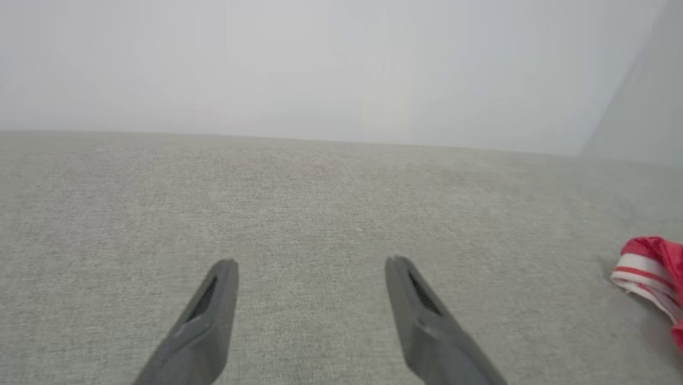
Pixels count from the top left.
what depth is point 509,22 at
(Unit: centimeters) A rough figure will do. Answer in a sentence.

From the look of it, point 509,22 is 55 cm from the camera.

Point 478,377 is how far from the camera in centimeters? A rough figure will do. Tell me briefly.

The camera sees point 478,377 at a depth of 7 cm.

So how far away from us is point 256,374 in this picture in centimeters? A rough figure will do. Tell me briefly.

In camera coordinates, point 256,374 has a depth of 15 cm.

